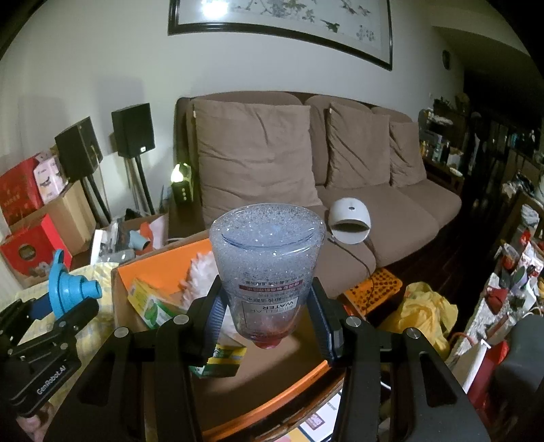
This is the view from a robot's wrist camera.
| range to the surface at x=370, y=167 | 1.098 meters |
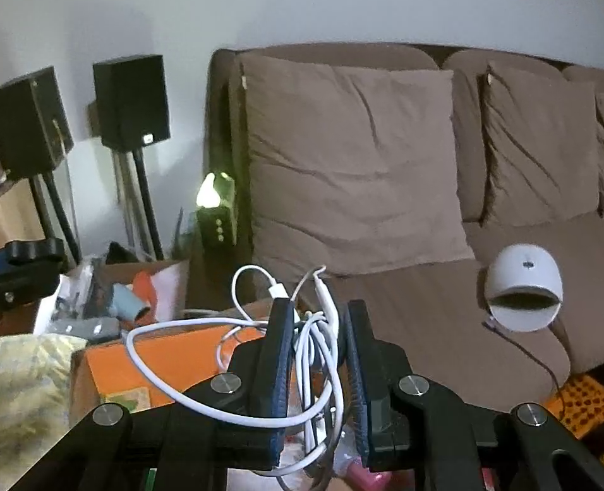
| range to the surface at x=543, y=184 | 0.991 meters |
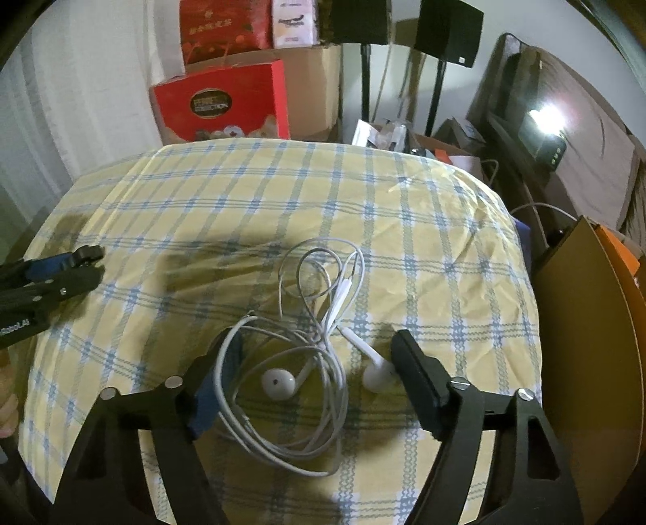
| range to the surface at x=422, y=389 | 0.074 meters |
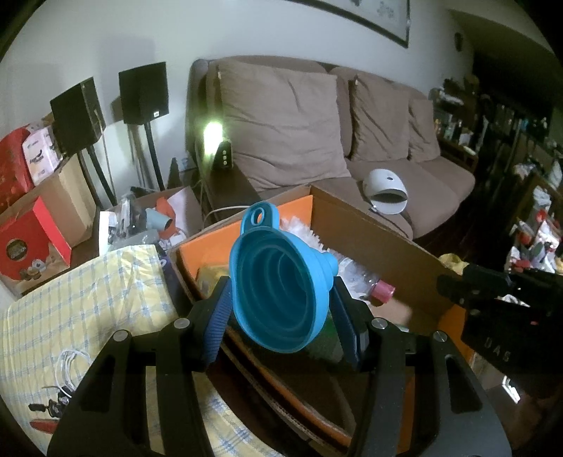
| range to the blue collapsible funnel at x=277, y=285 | 0.119 meters |
